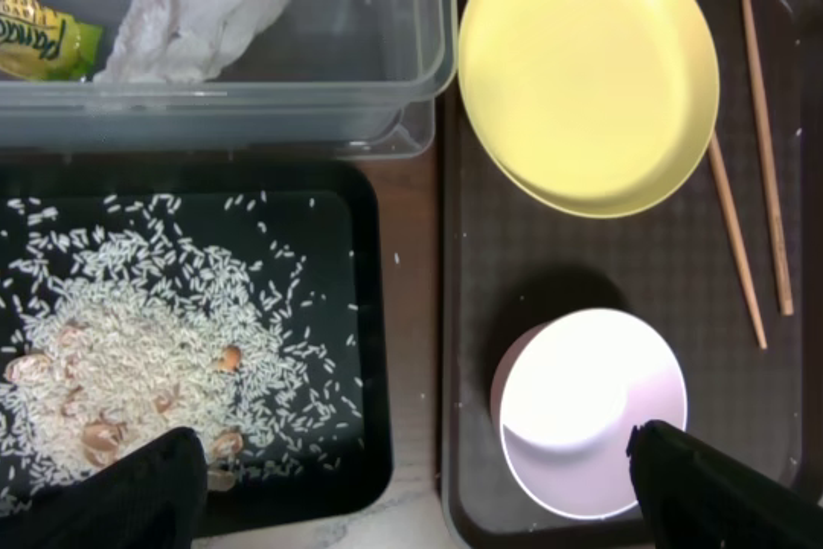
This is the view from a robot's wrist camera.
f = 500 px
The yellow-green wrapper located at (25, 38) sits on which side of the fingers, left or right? left
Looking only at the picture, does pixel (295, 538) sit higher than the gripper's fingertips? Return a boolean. false
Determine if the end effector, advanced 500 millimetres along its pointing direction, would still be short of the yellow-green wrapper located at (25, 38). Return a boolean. false
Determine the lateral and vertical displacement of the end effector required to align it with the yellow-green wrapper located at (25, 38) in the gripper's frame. left by 194 millimetres, then up by 71 millimetres
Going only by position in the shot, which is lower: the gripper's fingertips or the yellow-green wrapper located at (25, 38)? the gripper's fingertips
